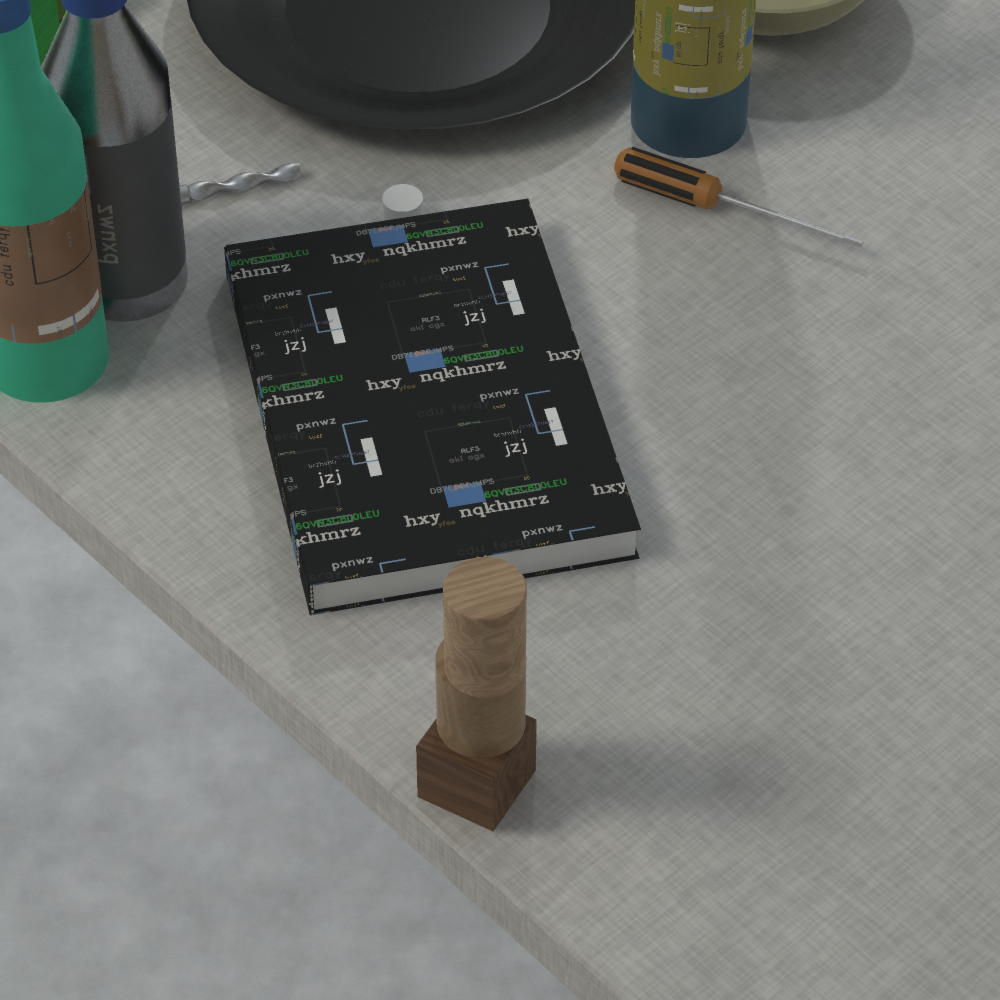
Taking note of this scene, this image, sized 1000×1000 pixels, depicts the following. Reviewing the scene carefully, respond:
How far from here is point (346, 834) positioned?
2.344m

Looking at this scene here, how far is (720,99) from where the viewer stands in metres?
1.644

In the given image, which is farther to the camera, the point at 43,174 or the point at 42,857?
the point at 42,857

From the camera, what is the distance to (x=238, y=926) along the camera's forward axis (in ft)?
7.516

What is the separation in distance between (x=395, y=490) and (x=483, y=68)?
0.315 meters

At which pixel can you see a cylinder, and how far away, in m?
(485, 626), 1.299 m

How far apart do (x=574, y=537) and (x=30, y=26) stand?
0.329m

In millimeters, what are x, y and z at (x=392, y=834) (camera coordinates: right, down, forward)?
(-77, 240, 2344)

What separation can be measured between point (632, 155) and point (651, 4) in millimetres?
80

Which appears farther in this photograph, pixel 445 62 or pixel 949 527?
pixel 445 62

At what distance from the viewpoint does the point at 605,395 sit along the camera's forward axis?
5.110ft

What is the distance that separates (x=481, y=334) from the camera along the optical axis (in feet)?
5.101

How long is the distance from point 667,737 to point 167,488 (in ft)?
0.884

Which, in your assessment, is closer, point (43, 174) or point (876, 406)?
point (43, 174)

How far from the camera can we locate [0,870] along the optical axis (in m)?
2.322

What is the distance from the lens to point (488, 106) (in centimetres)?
166.9

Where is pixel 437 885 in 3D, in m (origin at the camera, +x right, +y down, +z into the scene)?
(-0.044, 0.273, 2.314)

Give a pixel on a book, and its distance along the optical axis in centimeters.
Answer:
[426, 404], 152.4 centimeters

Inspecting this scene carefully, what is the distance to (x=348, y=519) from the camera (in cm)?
147.6
